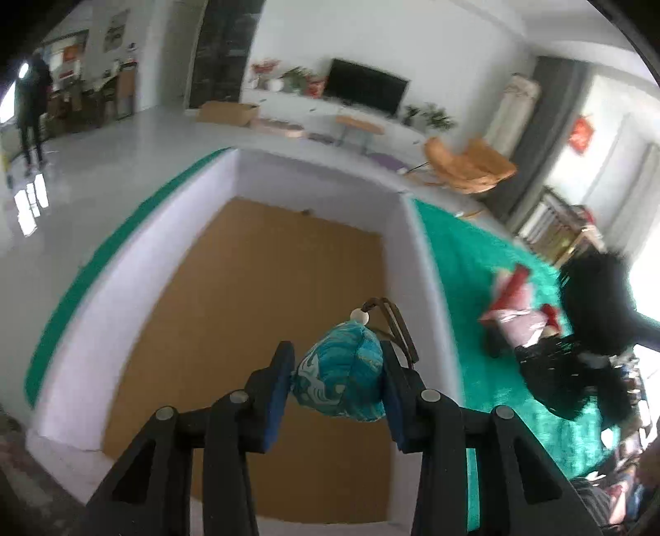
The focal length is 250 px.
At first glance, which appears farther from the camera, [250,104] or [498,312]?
[250,104]

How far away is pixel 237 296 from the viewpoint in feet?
0.935

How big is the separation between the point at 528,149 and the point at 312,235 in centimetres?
276.6

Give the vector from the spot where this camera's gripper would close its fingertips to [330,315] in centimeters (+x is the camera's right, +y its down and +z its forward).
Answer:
(-0.4, 0.4, 17.7)

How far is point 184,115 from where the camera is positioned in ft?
7.295

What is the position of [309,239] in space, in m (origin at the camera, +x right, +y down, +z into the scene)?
(-0.038, -0.068, 0.388)

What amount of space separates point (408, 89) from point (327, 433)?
298.1cm

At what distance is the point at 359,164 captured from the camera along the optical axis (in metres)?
2.113

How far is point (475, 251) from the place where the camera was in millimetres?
552

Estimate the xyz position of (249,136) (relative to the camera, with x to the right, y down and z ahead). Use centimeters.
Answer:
(-79.8, -140.4, 203.6)

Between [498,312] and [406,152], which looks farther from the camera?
[406,152]

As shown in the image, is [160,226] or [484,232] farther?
[484,232]

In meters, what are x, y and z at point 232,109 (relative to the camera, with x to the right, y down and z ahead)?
(-1.041, -1.801, 2.024)

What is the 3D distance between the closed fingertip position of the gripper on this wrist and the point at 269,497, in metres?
0.160

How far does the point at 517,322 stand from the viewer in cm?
33.7

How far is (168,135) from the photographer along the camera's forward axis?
1780 millimetres

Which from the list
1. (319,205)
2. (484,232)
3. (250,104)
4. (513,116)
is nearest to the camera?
(319,205)

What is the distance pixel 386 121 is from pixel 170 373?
2.810m

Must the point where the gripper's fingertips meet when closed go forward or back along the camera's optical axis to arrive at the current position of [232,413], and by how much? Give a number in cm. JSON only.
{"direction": "back", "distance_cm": 6.3}

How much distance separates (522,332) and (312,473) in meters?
0.366

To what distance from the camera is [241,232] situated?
35.7 cm

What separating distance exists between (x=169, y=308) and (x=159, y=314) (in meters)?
0.014

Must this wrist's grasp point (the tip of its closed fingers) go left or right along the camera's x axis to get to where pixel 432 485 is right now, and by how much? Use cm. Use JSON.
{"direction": "right", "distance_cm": 2.4}

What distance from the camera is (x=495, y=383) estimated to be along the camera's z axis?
0.310m

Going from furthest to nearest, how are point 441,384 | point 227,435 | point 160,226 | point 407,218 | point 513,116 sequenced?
point 513,116, point 407,218, point 160,226, point 441,384, point 227,435

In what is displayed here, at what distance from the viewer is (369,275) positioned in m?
0.374

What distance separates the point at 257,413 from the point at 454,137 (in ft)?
10.263
